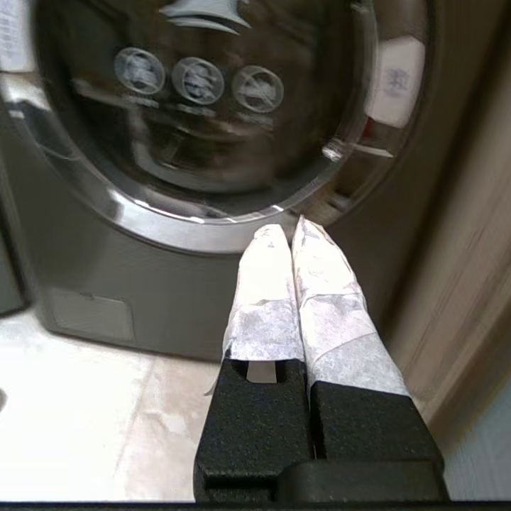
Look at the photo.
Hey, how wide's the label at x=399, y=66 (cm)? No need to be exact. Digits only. 6
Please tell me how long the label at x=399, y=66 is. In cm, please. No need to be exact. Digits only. 10
